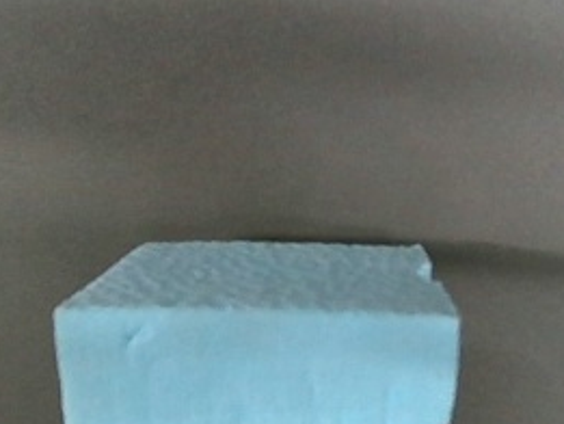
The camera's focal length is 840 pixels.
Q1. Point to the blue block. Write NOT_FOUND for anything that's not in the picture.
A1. (x=253, y=418)

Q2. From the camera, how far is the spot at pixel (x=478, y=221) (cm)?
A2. 17.4

